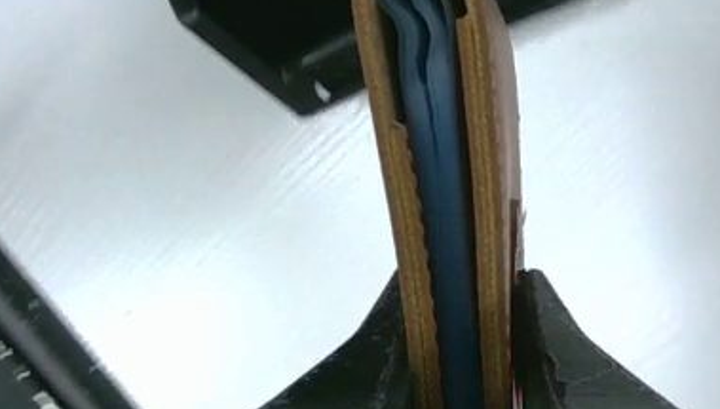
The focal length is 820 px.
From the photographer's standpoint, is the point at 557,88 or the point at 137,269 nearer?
the point at 557,88

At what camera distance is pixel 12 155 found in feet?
1.357

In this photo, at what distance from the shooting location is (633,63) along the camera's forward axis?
0.287 metres

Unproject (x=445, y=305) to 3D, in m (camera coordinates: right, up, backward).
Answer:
(0.011, -0.012, -0.100)

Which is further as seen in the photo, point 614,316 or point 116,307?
point 116,307

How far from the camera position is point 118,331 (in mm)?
411

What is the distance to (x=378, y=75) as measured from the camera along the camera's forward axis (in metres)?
0.094

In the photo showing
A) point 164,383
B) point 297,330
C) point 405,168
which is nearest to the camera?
point 405,168

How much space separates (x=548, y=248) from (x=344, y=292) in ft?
0.300

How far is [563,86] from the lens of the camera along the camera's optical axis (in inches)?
11.76

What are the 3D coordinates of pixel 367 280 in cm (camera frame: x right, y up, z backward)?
(0.5, -3.2, -35.1)

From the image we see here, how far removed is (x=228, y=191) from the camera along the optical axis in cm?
36.9

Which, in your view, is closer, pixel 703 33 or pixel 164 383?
pixel 703 33

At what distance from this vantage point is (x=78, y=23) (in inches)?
15.04

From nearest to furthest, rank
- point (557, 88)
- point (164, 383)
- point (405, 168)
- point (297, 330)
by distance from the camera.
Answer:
point (405, 168), point (557, 88), point (297, 330), point (164, 383)

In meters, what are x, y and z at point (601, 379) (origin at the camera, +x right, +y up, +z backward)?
(0.027, -0.020, -0.089)

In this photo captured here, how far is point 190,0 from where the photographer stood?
264mm

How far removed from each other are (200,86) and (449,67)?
28.2cm

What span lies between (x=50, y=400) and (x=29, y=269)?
0.219ft

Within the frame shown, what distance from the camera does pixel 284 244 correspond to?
0.364 metres

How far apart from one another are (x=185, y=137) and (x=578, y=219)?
0.573ft

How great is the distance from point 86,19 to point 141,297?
0.418ft
